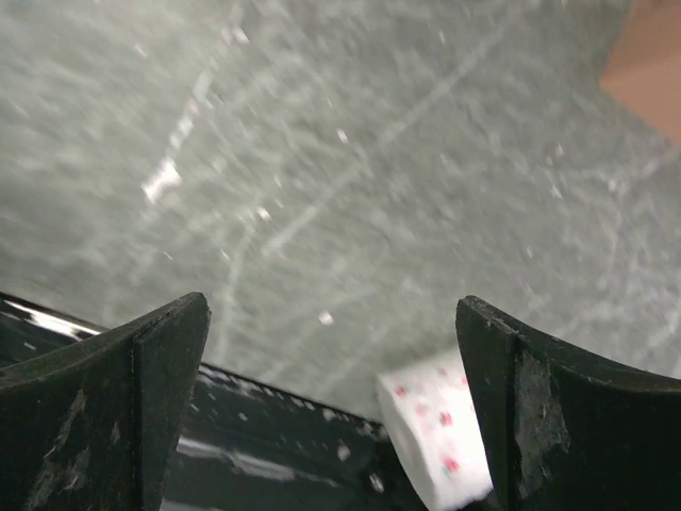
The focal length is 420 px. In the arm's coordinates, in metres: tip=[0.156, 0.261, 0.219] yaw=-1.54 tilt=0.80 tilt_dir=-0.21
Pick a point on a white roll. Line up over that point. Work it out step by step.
White roll: at (424, 398)
Going straight down, the gripper lands at: (284, 245)
Error right in the image ≈ 0.098 m
Error up in the image ≈ -0.112 m
Image right, in the arm's axes = (cos(yaw), sin(yaw)) = (cos(-1.54), sin(-1.54)) = (0.031, -1.000)
Image up, in the arm's axes = (-sin(yaw), cos(yaw)) = (1.000, 0.031)
Move = error right × image right + error up × image up = 0.098 × (0.031, -1.000) + (-0.112) × (1.000, 0.031) = (-0.109, -0.101) m
Target = tip + move = (0.156, 0.261) + (-0.109, -0.101) = (0.047, 0.160) m
Length of the move = √((-0.109)² + (-0.101)²) = 0.149 m
Already lined up (within 0.02 m)? 0.149 ≥ 0.02, so no
